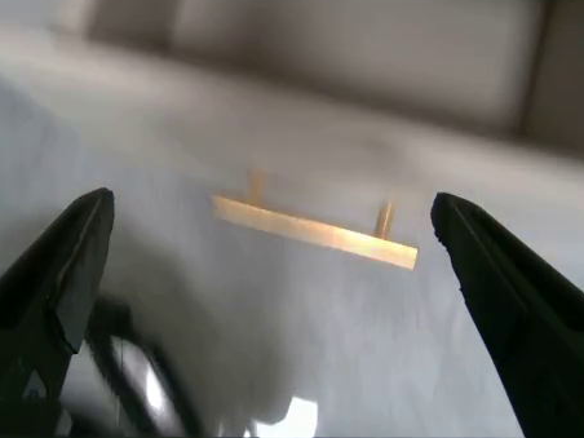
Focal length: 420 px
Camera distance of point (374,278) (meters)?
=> 0.713 meters.
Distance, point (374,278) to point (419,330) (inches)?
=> 4.2 inches.
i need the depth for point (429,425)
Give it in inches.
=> 27.8 inches.
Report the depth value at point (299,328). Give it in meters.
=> 0.699 meters.
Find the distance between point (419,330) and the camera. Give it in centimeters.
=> 70.7 centimeters.
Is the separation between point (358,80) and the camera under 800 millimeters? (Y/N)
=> Y.
